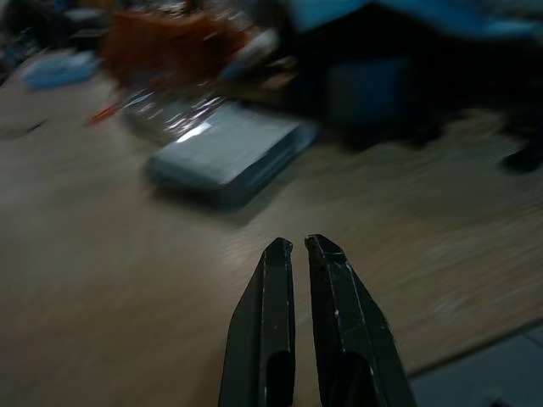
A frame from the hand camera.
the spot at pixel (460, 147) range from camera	23.9 centimetres.
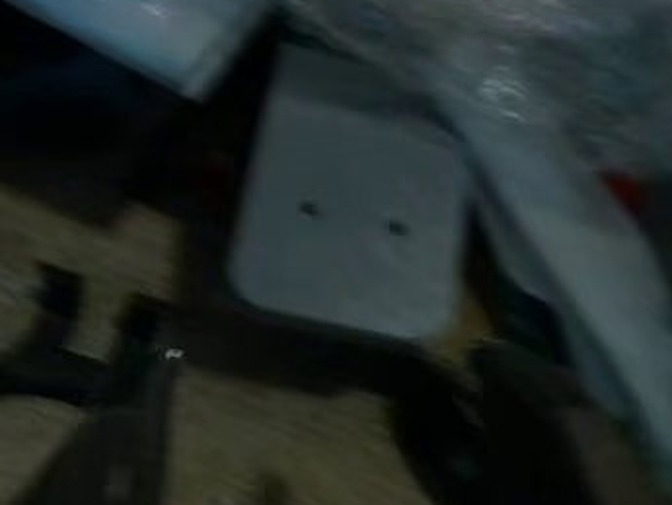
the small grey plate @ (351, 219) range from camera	17.9 centimetres.
